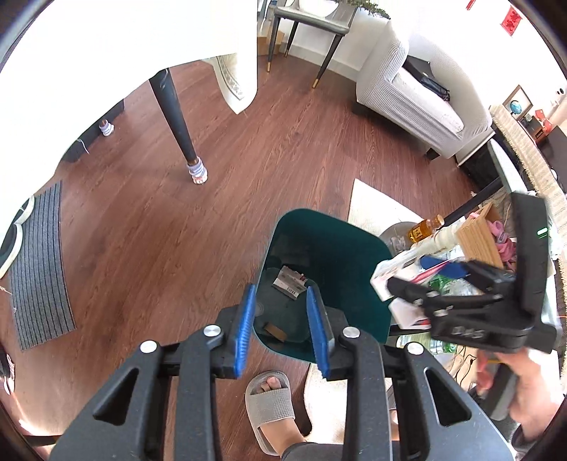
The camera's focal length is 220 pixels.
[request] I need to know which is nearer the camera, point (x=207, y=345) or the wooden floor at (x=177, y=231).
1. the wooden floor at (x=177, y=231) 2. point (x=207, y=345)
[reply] 2. point (x=207, y=345)
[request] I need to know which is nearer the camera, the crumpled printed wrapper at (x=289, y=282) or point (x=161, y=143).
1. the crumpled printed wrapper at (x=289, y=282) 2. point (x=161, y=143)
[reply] 1. the crumpled printed wrapper at (x=289, y=282)
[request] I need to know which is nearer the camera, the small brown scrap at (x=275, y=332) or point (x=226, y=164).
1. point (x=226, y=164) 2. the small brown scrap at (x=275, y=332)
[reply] 2. the small brown scrap at (x=275, y=332)
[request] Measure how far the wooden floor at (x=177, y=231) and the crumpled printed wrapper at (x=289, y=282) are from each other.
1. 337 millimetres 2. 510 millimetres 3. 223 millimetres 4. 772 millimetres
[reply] 1. 337 millimetres
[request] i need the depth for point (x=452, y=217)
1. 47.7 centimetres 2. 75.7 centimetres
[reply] 1. 47.7 centimetres
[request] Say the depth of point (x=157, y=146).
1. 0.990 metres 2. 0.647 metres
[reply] 2. 0.647 metres
